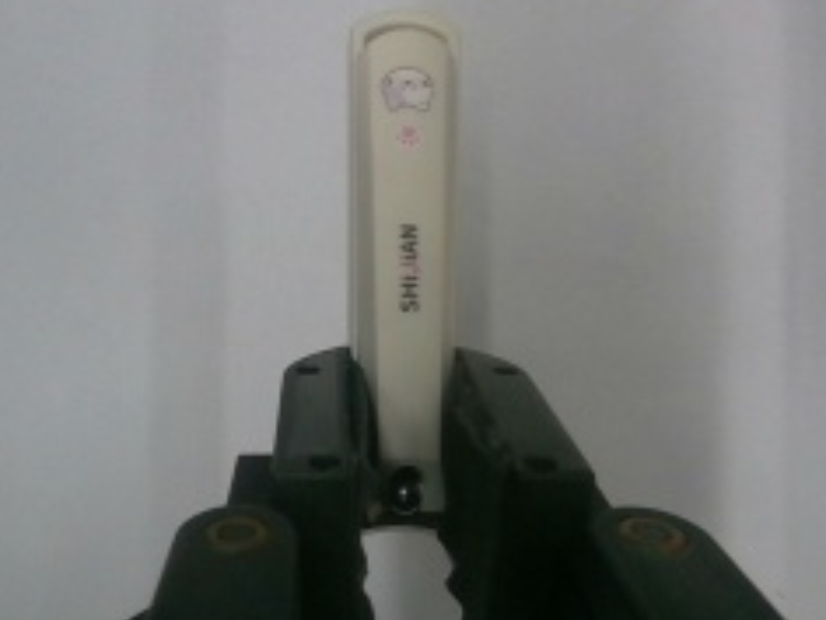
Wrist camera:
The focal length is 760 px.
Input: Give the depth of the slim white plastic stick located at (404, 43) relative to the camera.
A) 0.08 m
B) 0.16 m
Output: A
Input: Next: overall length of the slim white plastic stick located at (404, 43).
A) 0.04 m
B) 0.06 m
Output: B
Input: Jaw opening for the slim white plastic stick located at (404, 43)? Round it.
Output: 0.01 m
